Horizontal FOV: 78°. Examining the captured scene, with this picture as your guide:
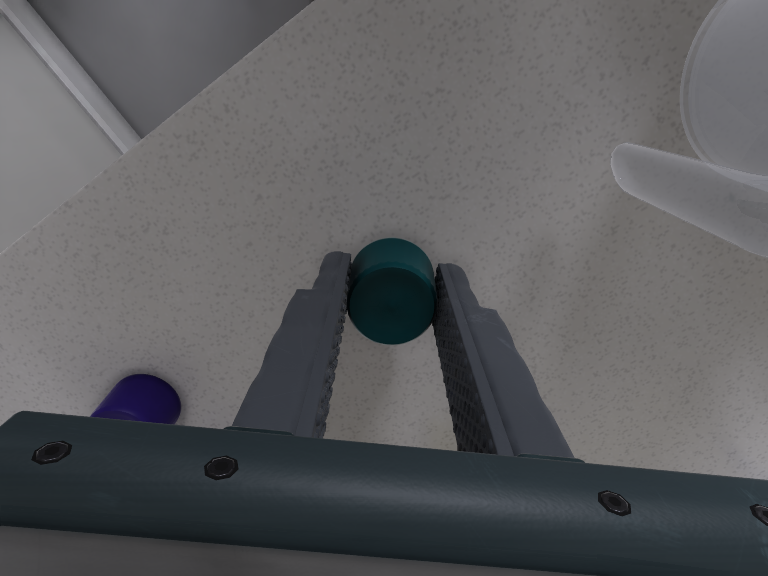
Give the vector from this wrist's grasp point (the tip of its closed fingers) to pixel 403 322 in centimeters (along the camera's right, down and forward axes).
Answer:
(0.4, 1.6, -2.0)

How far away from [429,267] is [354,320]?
40 millimetres

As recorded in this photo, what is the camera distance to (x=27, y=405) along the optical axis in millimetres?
288

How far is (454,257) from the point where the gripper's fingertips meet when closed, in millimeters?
57

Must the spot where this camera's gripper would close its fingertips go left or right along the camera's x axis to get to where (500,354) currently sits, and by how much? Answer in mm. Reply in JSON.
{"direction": "right", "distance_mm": 29}

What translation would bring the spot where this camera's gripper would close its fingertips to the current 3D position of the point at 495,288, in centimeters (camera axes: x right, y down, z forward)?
(5.7, 0.2, 5.0)

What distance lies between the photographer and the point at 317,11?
8.25 inches

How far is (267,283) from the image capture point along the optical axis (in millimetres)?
258

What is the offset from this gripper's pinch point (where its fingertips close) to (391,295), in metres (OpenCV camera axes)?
(0.000, 0.005, -0.024)

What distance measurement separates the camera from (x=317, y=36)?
21.3 cm

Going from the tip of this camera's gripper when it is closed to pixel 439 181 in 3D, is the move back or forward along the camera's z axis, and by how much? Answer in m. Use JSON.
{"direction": "forward", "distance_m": 0.029}

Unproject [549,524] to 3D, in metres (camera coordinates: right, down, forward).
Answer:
(0.023, 0.033, 0.066)

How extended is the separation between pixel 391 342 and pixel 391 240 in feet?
0.145

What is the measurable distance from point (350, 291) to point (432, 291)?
0.104 feet

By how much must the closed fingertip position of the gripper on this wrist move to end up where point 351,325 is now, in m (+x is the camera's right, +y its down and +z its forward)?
(-0.022, 0.023, 0.059)

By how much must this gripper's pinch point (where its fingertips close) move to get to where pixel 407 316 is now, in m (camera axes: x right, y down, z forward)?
(0.006, 0.013, -0.021)

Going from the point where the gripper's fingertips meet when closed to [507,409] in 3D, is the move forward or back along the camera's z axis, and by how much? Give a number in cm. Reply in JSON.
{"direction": "back", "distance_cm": 10.0}

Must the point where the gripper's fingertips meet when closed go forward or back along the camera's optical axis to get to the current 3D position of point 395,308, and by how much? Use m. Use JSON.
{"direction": "back", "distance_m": 0.022}

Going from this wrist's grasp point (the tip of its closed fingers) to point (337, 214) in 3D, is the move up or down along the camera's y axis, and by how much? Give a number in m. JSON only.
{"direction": "up", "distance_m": 0.036}

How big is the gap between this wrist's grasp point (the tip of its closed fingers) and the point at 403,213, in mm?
51
